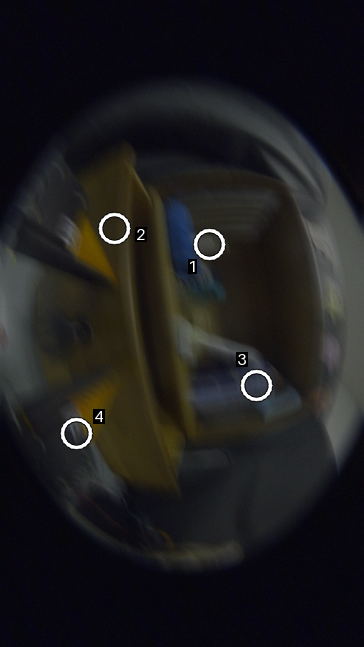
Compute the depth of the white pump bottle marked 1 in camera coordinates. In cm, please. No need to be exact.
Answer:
49 cm.
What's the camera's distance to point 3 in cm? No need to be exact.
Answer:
37 cm.
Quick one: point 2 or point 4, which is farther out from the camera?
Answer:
Point 2.
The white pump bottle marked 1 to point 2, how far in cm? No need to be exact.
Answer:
44 cm.
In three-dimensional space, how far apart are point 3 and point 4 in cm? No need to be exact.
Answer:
45 cm.
